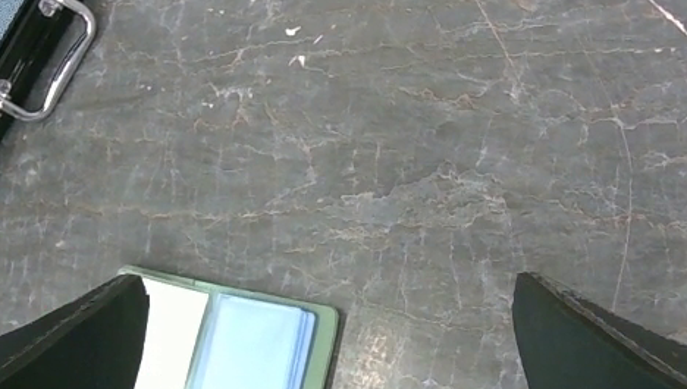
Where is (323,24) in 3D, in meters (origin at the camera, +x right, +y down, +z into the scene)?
(-0.014, -0.114, 0.430)

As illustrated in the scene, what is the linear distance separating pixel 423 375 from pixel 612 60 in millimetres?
200

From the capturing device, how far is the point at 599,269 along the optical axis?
12.60 inches

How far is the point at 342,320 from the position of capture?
0.362m

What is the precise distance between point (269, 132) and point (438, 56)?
0.119 m

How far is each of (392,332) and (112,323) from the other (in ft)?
0.794

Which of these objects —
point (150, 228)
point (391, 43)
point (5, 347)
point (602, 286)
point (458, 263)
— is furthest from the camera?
point (150, 228)

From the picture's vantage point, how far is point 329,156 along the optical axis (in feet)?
1.304

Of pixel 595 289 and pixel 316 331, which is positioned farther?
pixel 316 331

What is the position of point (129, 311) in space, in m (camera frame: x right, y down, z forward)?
(-0.046, 0.025, 0.135)

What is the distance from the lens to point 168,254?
421 millimetres

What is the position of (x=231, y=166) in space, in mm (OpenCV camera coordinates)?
(-75, -18, 422)

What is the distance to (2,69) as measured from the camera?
487 mm

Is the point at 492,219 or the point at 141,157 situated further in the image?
the point at 141,157

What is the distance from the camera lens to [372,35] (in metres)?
0.413

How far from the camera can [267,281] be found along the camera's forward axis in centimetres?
38.7

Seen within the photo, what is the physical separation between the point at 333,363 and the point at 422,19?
0.714 feet

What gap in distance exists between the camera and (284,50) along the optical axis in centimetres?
43.5

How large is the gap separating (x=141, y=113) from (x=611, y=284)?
1.103 ft

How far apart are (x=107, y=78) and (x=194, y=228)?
0.158m

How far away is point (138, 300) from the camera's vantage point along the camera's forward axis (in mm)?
141

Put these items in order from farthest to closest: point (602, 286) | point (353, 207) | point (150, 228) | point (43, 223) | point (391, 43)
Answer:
point (43, 223) > point (150, 228) > point (391, 43) > point (353, 207) > point (602, 286)

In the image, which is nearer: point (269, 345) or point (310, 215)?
point (269, 345)
